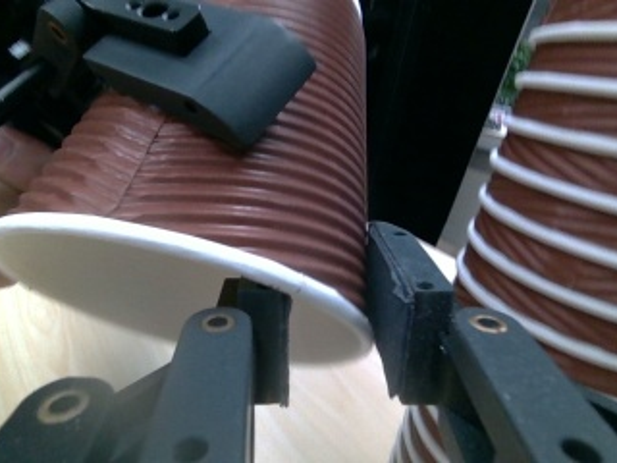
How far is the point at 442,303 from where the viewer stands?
0.08 metres

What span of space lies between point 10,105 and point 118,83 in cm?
3.4

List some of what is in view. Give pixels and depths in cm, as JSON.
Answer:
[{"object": "cup", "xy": [201, 184], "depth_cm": 8.0}]

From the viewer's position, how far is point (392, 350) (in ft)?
0.27

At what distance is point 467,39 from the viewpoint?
1025 millimetres

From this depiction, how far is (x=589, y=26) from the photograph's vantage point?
4.65 inches

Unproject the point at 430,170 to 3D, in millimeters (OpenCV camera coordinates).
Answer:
(333, -166, 1158)

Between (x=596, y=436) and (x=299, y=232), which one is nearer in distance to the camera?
(x=596, y=436)

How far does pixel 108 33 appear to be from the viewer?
0.331 ft

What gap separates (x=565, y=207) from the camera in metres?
0.13

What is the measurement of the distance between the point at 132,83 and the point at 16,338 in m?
0.33

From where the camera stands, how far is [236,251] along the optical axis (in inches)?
2.97

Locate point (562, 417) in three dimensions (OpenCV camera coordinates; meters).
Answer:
(0.032, 0.023, 0.053)

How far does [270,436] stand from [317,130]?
0.838 ft

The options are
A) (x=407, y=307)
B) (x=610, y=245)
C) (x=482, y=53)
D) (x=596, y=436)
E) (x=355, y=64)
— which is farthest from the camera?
(x=482, y=53)

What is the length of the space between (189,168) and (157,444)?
0.05 m

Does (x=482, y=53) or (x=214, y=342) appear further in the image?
(x=482, y=53)

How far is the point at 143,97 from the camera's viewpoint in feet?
0.27
